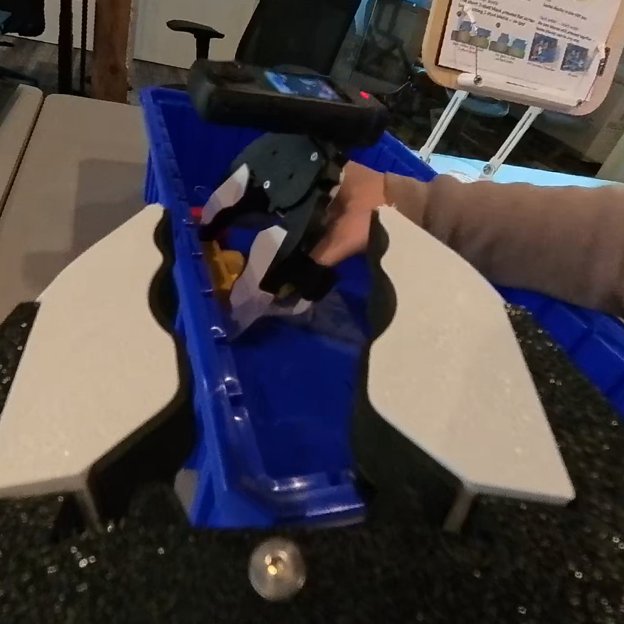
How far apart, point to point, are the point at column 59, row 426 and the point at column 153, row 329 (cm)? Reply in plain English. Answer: The distance from the point at column 59, row 426 to the point at column 153, row 329 is 2.2 cm.
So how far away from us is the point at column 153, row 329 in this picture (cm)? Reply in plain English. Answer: The point at column 153, row 329 has a depth from the camera of 8.4 cm.
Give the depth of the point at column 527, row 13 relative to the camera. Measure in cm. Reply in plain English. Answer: The camera sees the point at column 527, row 13 at a depth of 60.5 cm.
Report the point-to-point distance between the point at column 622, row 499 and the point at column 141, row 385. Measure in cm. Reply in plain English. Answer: The distance of the point at column 622, row 499 from the point at column 141, row 385 is about 6.8 cm.
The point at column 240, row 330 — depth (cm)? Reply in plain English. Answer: The range from the camera to the point at column 240, row 330 is 32.4 cm.
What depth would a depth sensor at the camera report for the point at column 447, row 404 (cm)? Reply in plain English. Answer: The point at column 447, row 404 appears at a camera distance of 7.7 cm.
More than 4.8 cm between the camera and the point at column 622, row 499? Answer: Yes
